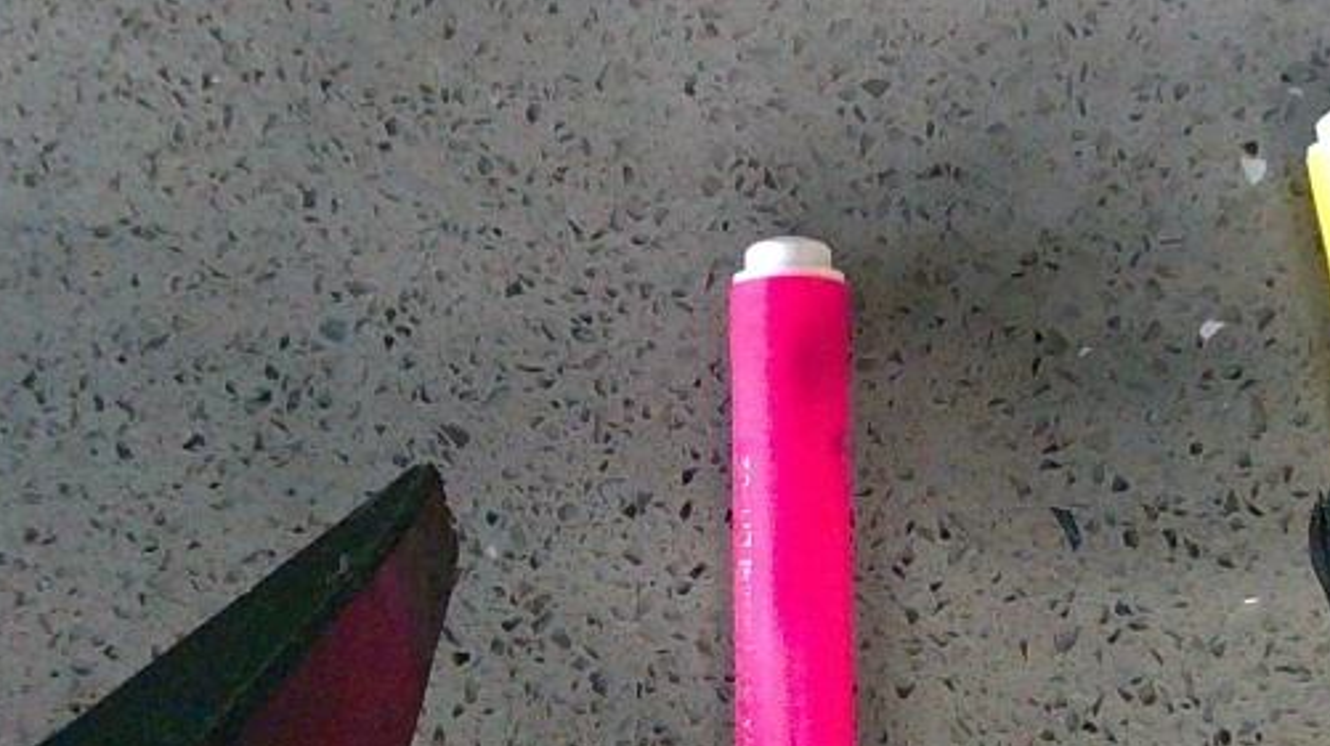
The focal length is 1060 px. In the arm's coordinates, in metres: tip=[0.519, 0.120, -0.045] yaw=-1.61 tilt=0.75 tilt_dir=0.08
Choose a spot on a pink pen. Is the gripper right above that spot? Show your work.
Pink pen: at (792, 550)
Where the gripper would land: (868, 502)
Error right in the image ≈ -0.009 m
Error up in the image ≈ -0.005 m
Image right, in the arm's axes = (cos(yaw), sin(yaw)) = (cos(-1.61), sin(-1.61)) = (-0.039, -0.999)
Image up, in the arm's axes = (-sin(yaw), cos(yaw)) = (0.999, -0.039)
Move = error right × image right + error up × image up = -0.009 × (-0.039, -0.999) + (-0.005) × (0.999, -0.039) = (-0.005, 0.009) m
Goal = tip + move = (0.519, 0.120) + (-0.005, 0.009) = (0.514, 0.129) m
Length of the move = √((-0.005)² + 0.009²) = 0.010 m
Lined up (within 0.02 m)? 0.010 < 0.02, so yes
